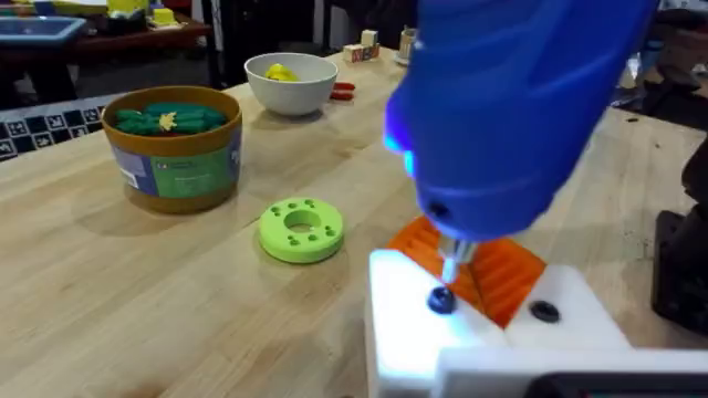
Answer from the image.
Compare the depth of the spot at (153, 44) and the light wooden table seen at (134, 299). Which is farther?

spot at (153, 44)

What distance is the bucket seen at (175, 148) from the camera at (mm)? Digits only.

386

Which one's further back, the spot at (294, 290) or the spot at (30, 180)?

spot at (30, 180)

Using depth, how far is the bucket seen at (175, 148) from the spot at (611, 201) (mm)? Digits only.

542

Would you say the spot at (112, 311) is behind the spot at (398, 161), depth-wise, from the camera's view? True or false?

False.

